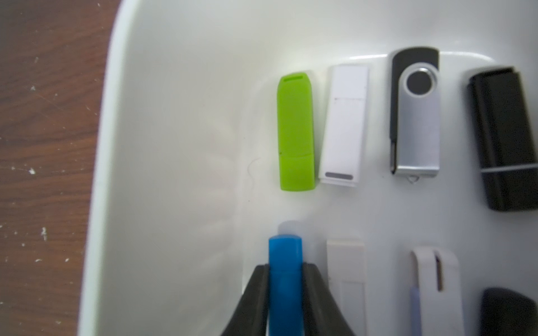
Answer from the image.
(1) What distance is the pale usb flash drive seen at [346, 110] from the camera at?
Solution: 9.9 cm
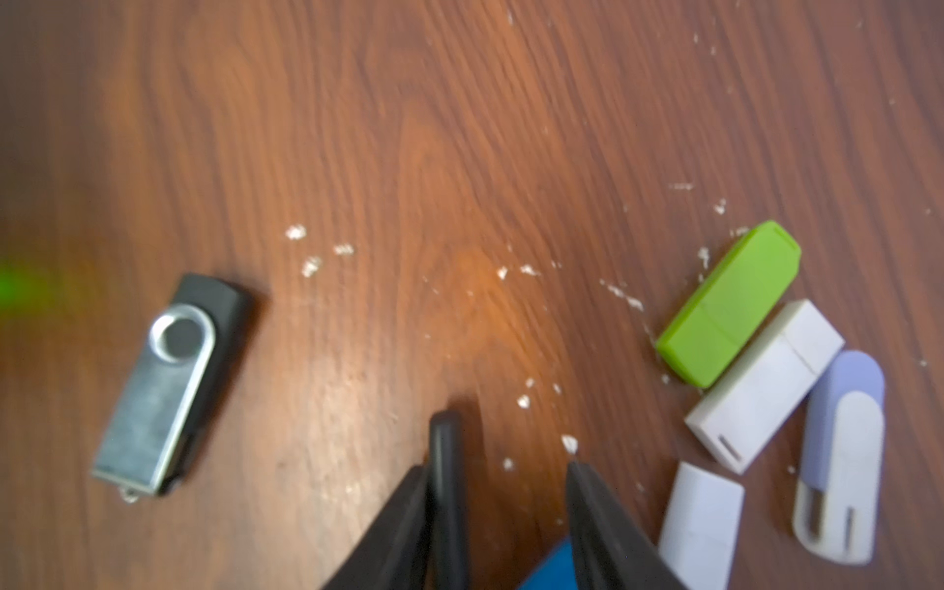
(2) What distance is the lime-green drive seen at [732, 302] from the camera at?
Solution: 10.5 cm
